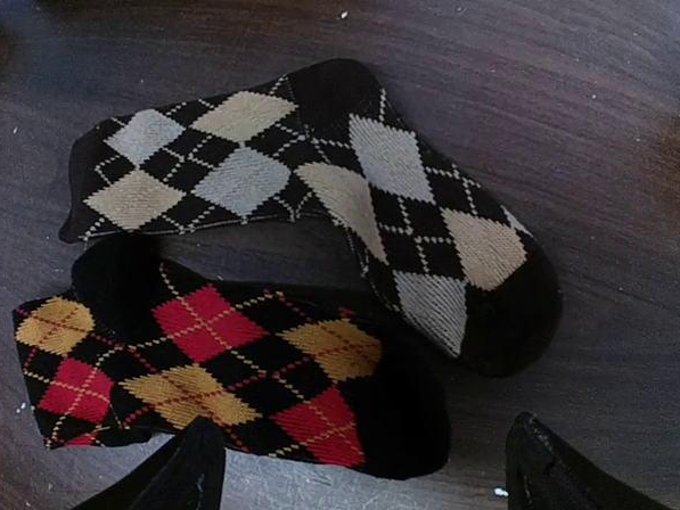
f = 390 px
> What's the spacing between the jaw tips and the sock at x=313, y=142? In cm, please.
12.8
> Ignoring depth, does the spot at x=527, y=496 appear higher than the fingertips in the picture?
no
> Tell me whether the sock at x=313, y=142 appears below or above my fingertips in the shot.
above
